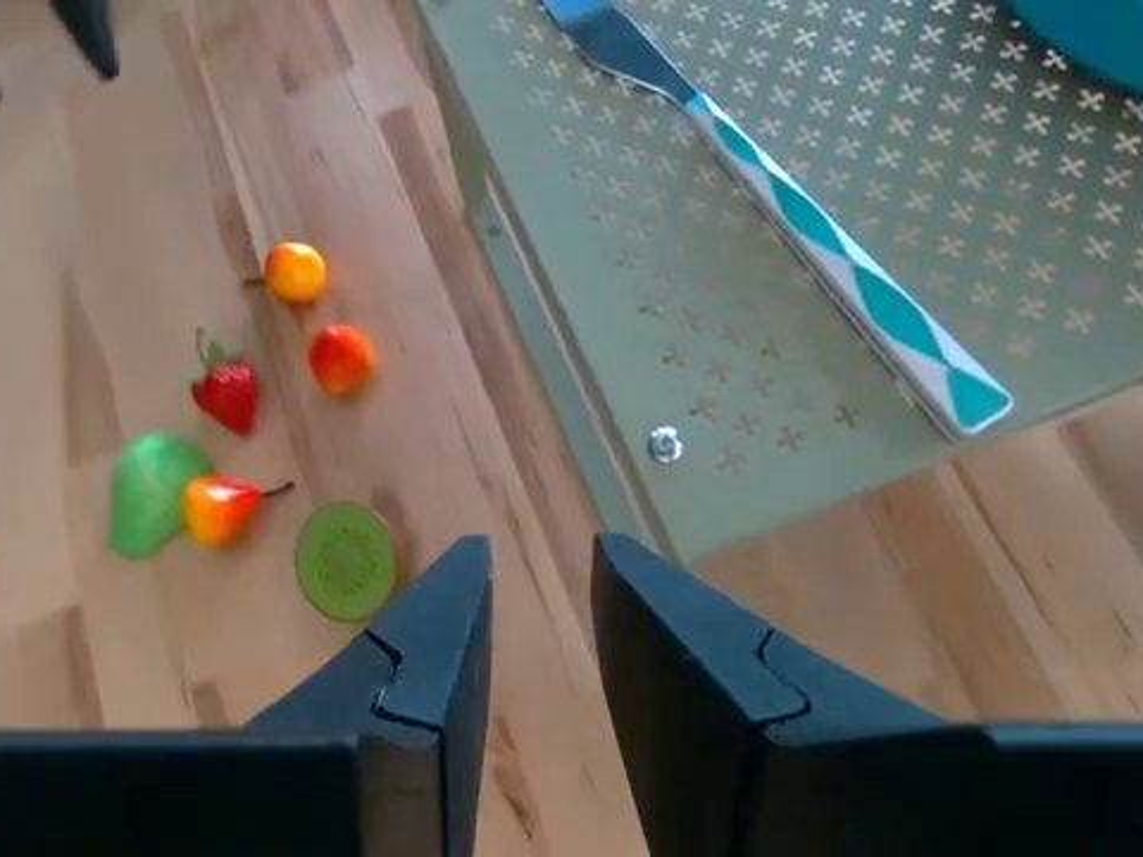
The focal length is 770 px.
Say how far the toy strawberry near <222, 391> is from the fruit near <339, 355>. About 6cm.
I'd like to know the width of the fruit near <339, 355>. About 3cm.
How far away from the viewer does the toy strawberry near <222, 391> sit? About 36cm.
